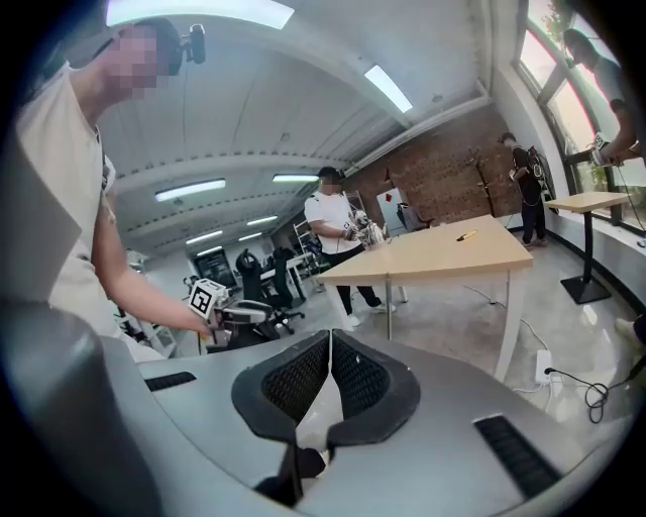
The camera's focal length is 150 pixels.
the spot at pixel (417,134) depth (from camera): 7.2 ft
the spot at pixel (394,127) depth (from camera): 7.7 ft
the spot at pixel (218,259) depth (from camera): 14.6 ft
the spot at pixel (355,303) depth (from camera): 6.0 ft
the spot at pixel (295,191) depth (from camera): 14.0 ft
